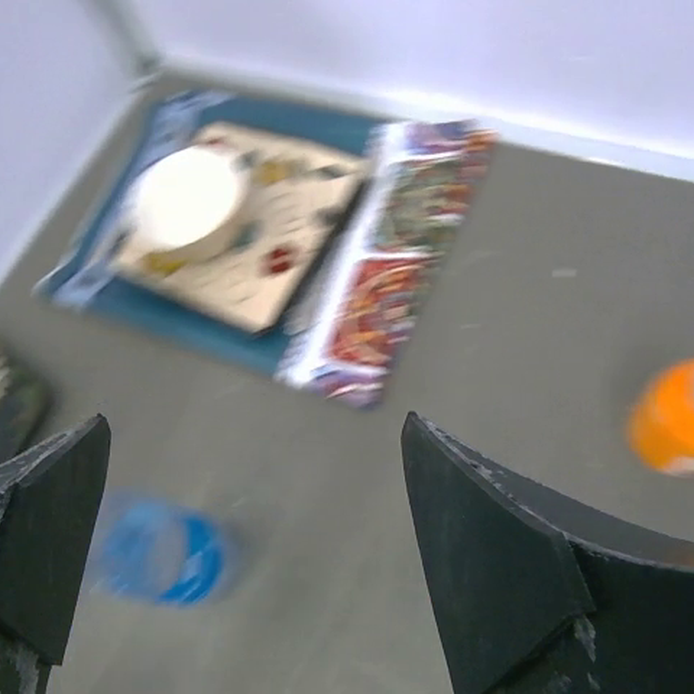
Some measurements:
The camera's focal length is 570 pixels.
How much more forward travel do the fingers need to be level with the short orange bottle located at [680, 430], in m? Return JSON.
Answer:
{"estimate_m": 0.099}
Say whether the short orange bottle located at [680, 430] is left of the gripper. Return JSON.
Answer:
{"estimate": false}
